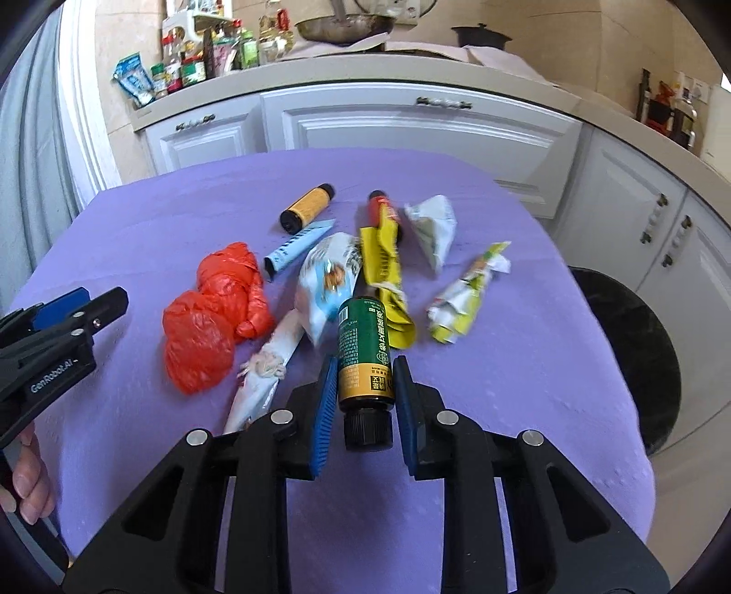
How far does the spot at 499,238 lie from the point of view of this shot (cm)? 22.8
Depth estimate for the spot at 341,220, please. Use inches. 9.8
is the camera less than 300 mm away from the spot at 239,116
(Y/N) N
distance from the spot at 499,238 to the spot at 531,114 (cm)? 51.3
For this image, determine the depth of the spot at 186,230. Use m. 0.252
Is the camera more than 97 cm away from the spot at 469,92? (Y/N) N
